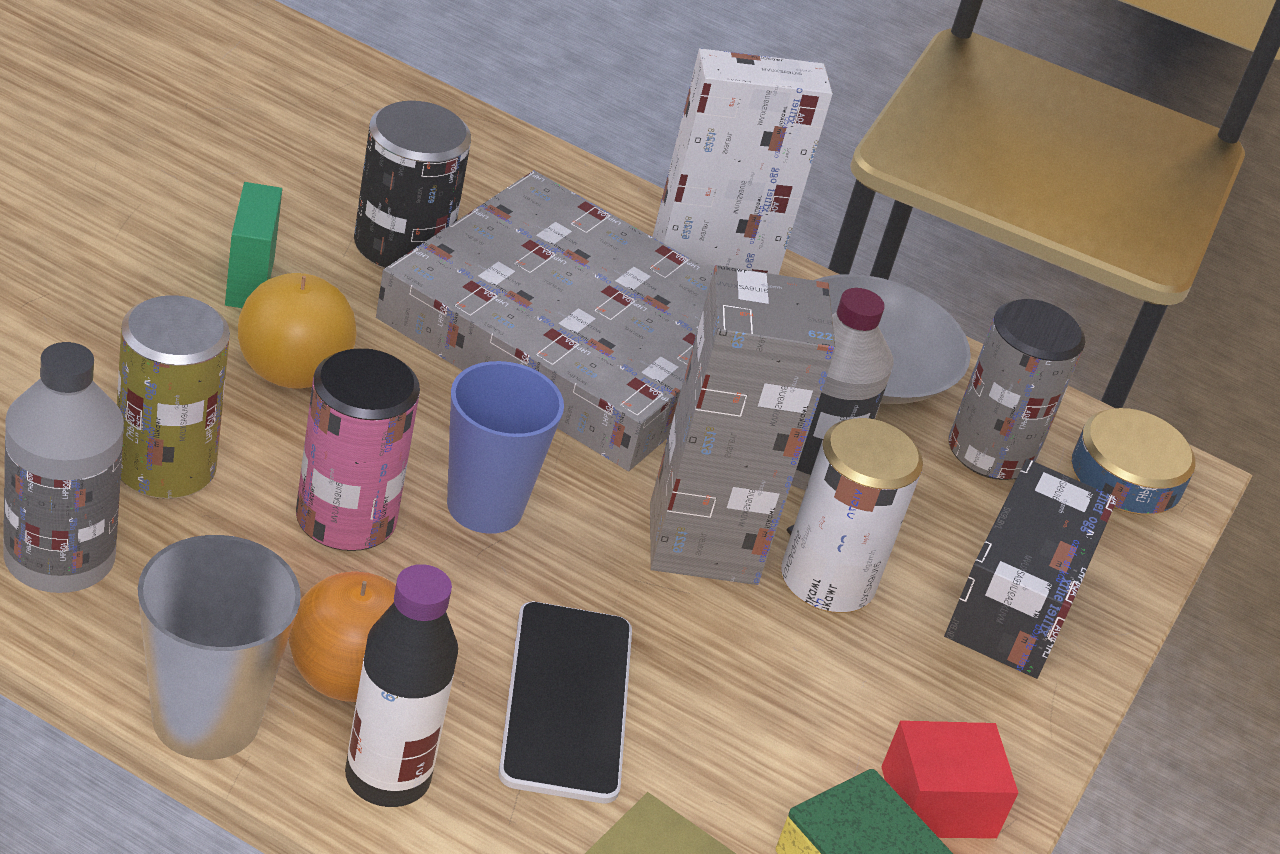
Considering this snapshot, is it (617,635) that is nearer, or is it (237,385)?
(617,635)

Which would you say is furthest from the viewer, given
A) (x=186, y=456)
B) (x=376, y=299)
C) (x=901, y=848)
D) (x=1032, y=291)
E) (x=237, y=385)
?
(x=1032, y=291)

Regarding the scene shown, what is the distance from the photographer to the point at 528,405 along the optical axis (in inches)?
58.19

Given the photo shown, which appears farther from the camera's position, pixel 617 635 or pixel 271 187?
pixel 271 187

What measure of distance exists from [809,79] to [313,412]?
1.535 ft

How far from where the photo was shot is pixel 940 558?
5.095 feet

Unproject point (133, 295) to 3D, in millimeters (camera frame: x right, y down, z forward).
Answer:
(-359, -93, 1594)

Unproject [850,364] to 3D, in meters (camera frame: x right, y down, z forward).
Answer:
(0.142, -0.042, 1.512)

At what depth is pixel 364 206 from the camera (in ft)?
5.41

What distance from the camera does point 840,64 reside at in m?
3.82

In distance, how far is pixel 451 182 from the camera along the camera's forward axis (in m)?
1.63

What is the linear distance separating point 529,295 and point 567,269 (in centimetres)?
4.6

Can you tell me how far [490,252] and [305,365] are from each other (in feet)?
0.62

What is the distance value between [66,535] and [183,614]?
0.317 feet

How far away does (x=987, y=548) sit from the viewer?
57.61 inches

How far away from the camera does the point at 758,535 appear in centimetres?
146.6

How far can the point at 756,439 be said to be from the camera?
1.41 meters
